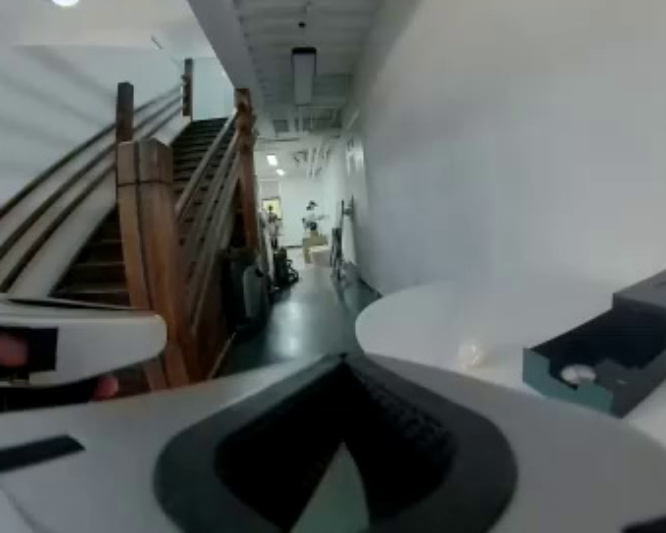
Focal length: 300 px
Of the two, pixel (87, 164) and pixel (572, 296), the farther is pixel (87, 164).
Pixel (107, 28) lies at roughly 214 cm from the camera.
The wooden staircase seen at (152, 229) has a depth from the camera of 91 cm.
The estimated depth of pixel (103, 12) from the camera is 189 cm.
